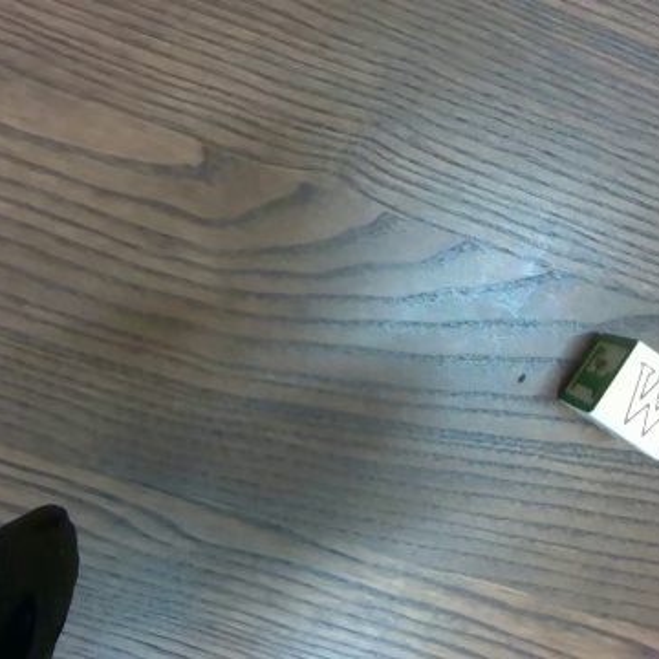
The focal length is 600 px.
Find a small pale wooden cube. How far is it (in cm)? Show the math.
Pixel: (636, 394)
Edges: (607, 431), (658, 355)
Span in the image = √((658 - 607)² + (431 - 355)²) = 92 px
Physical span ≈ 3.0 cm
Depth = focal length · physical span / span in the image = 600 · 3.0 / 92 = 19.6 cm
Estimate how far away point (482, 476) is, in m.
0.224
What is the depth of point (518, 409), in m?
0.223
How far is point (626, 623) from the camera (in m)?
0.233
